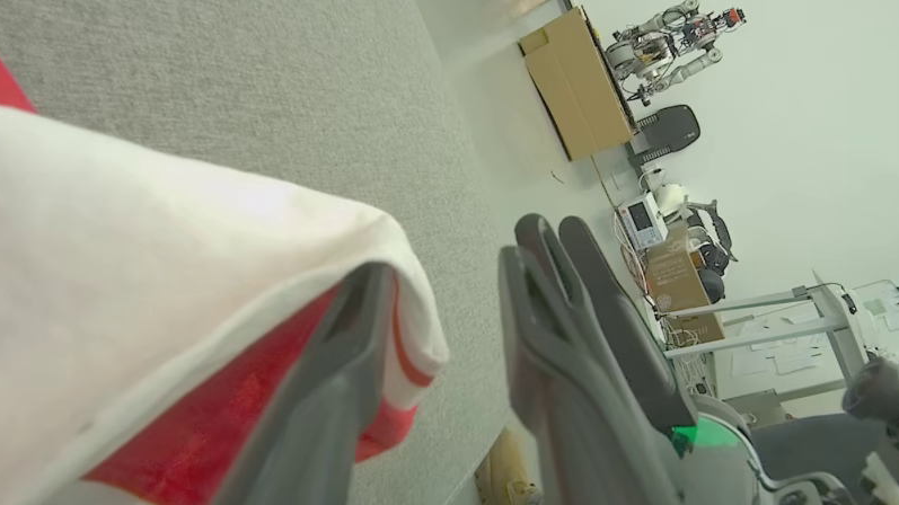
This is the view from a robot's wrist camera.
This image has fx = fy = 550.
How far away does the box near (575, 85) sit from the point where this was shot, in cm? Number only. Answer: 232.0
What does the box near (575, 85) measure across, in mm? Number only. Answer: 284
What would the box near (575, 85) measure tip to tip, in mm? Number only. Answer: 570
